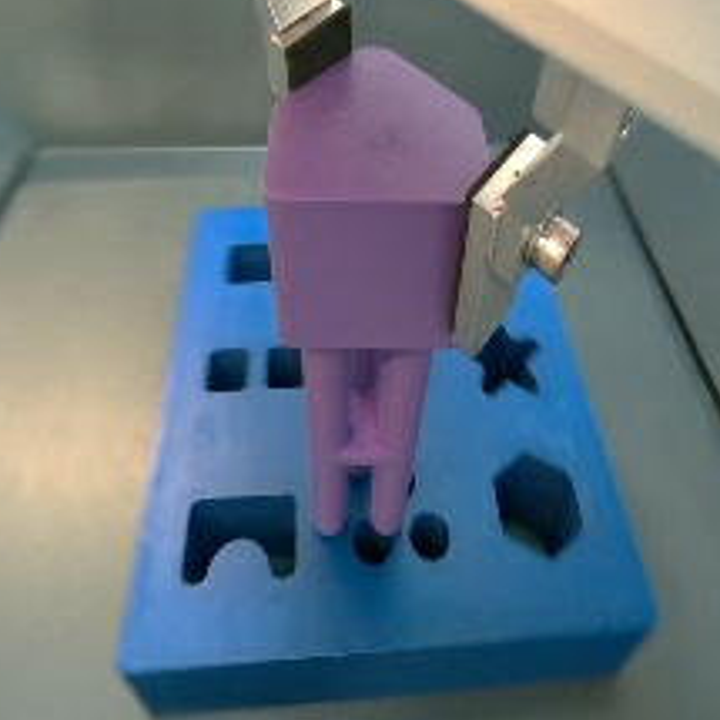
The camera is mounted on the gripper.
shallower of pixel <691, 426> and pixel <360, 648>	pixel <360, 648>
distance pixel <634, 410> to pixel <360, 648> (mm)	226
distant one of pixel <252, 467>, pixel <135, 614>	pixel <252, 467>
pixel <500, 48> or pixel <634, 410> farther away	pixel <500, 48>
